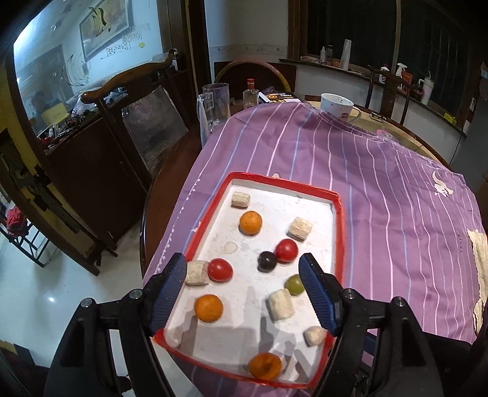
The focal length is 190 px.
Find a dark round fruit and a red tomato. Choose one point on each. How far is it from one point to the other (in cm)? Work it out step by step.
Dark round fruit: at (267, 261), depth ≈ 23.6 cm
Red tomato: at (287, 248), depth ≈ 23.9 cm
Difference across the image ≈ 3.1 cm
Depth difference = 23.9 - 23.6 = 0.3 cm
Distance = sqrt(difference across the image^2 + depth difference^2) = sqrt(3.1^2 + 0.3^2) = 3.1 cm
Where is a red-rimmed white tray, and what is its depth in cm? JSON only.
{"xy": [222, 346], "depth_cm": 18.1}
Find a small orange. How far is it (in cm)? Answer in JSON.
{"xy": [209, 307], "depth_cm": 19.1}
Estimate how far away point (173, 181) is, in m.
0.417
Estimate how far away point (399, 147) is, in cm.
44.6
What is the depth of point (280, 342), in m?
0.182
